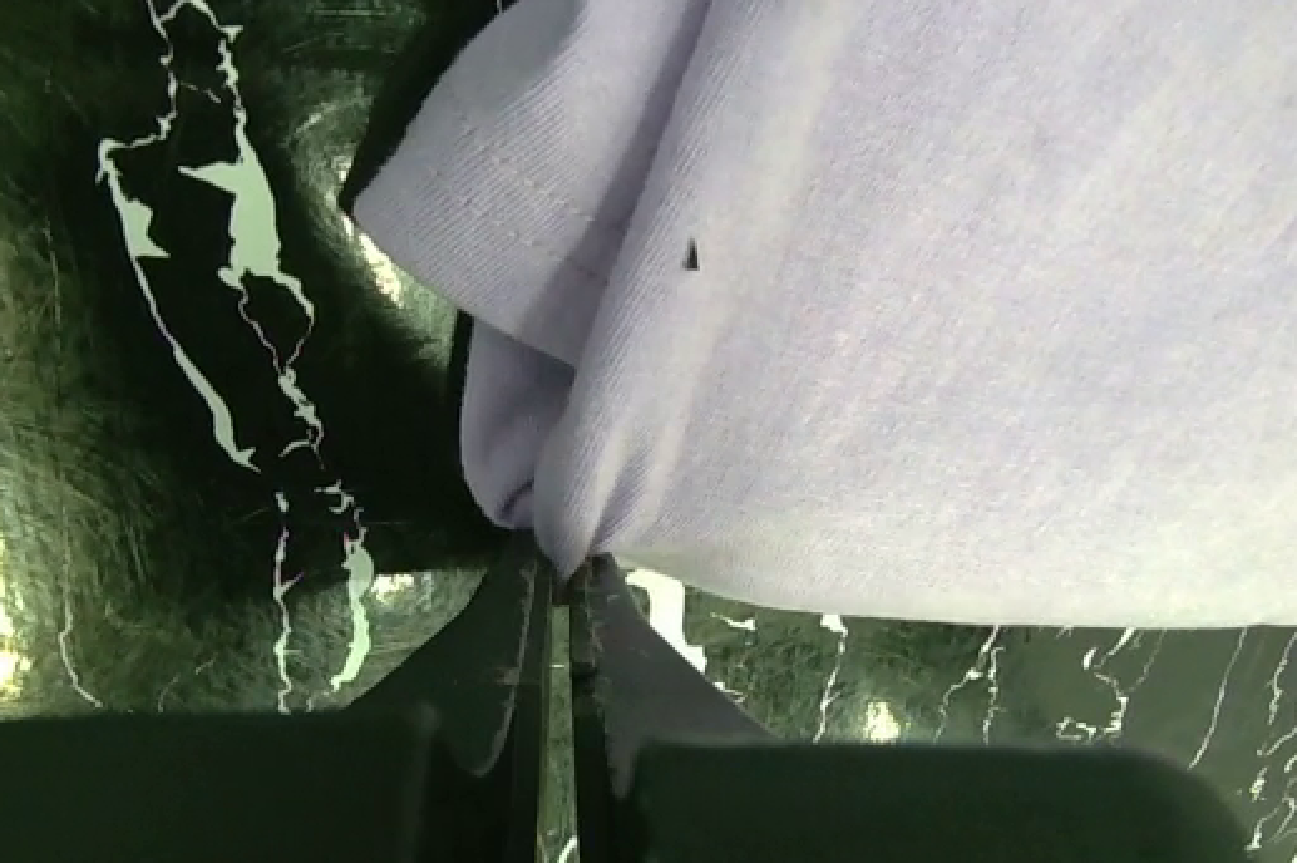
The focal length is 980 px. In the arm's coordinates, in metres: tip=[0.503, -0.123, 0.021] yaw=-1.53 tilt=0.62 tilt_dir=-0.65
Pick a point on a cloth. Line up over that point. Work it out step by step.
Cloth: pixel (894, 194)
Spot straight below the gripper: (547, 541)
Gap right in the picture ≈ 0.044 m
Gap up in the picture ≈ 0.055 m
Picture right, in the arm's axes = (cos(yaw), sin(yaw)) = (cos(-1.53), sin(-1.53)) = (0.041, -0.999)
Picture up, in the arm's axes = (-sin(yaw), cos(yaw)) = (0.999, 0.041)
Move = gap right × picture right + gap up × picture up = 0.044 × (0.041, -0.999) + 0.055 × (0.999, 0.041) = (0.057, -0.042) m
New position = tip + move = (0.503, -0.123) + (0.057, -0.042) = (0.560, -0.165) m
Length of the move = √(0.057² + (-0.042)²) = 0.071 m
Lined up before the move (within 0.02 m)? 0.071 ≥ 0.02, so no
